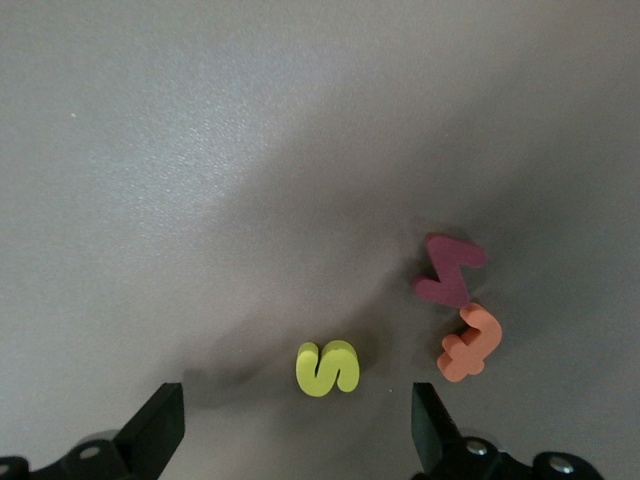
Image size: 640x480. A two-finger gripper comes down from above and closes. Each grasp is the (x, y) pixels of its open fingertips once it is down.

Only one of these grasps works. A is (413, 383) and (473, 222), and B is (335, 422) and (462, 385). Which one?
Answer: A

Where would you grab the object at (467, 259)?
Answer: [[447, 195], [464, 402]]

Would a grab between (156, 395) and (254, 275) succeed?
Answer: No

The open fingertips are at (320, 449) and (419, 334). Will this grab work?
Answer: No

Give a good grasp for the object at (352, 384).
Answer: [[271, 368], [383, 359]]

